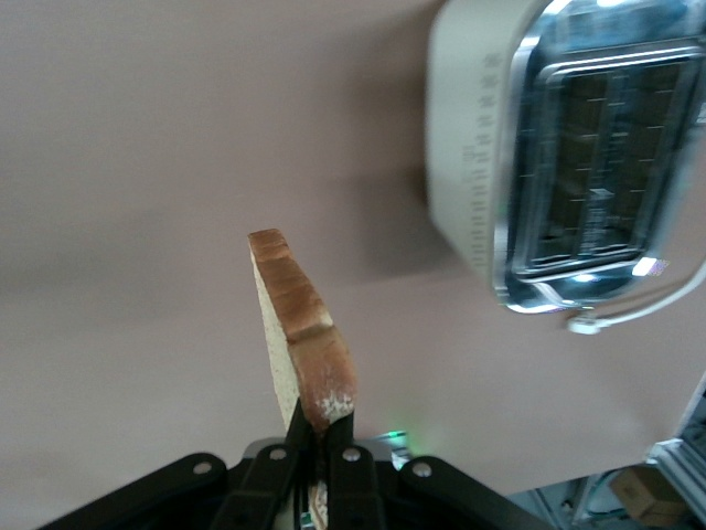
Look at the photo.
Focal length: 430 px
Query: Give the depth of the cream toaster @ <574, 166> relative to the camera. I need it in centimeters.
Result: About 30.3 centimeters.
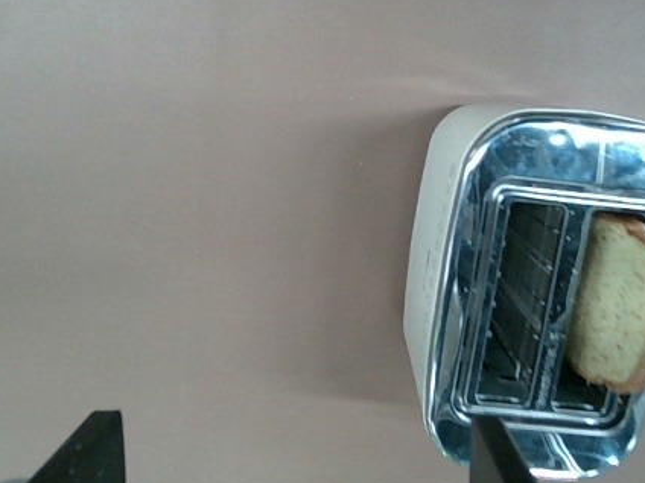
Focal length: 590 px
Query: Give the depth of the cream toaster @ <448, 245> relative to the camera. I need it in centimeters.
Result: About 37.6 centimeters.
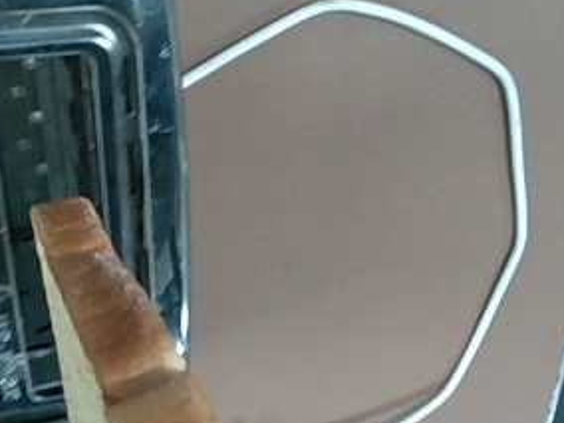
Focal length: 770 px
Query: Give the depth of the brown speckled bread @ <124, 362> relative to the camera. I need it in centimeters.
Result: About 14.7 centimeters.
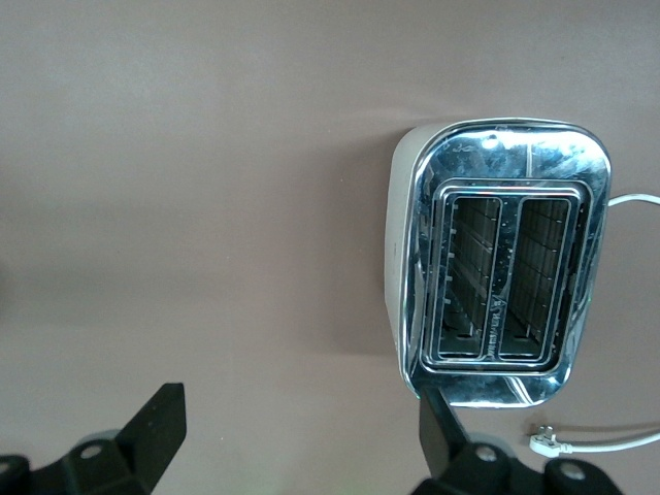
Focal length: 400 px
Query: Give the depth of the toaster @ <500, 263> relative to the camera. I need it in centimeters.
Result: About 31.5 centimeters.
